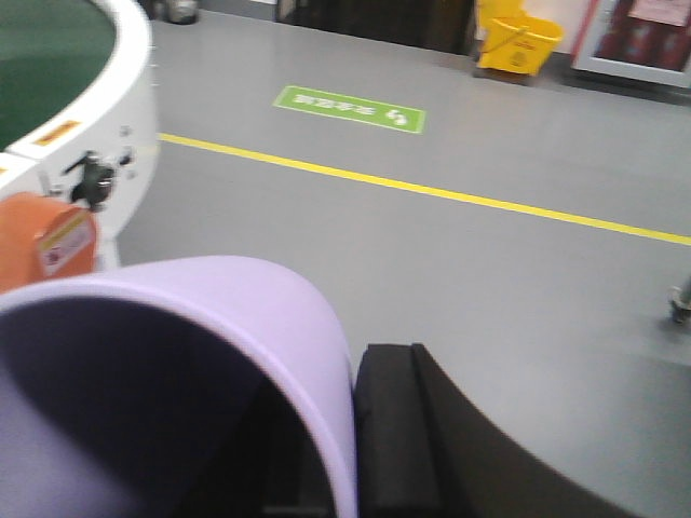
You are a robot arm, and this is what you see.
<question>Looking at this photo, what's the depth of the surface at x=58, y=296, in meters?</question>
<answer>It's about 0.092 meters away.</answer>
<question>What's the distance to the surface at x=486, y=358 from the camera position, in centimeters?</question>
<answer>I'd say 158.9 centimeters.</answer>
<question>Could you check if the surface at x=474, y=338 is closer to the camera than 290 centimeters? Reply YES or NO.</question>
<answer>YES</answer>
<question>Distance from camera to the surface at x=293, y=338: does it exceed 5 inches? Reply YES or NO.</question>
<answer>NO</answer>
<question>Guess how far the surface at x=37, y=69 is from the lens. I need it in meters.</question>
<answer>The surface at x=37, y=69 sits about 1.054 meters away.</answer>
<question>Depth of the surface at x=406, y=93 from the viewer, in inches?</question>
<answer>Estimated at 121.3 inches.</answer>
